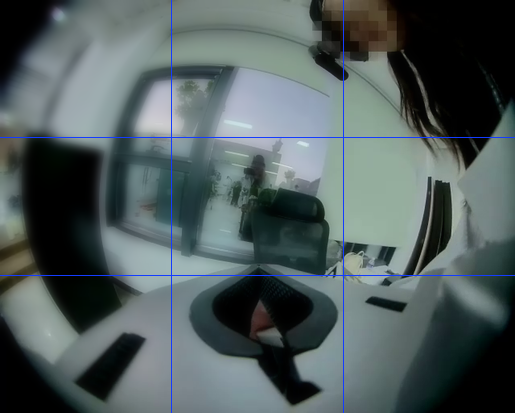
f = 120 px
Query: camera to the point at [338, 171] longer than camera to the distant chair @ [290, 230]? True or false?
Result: True.
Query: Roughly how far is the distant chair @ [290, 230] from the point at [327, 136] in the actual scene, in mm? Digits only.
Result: 777
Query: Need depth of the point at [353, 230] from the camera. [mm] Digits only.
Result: 895
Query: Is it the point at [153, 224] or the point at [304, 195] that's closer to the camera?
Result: point at [304, 195]
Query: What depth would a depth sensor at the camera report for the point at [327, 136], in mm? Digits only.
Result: 801
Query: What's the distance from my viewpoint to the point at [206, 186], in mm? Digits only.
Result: 874
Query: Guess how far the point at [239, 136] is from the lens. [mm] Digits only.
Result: 820
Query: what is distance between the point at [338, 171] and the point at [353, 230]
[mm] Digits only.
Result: 535
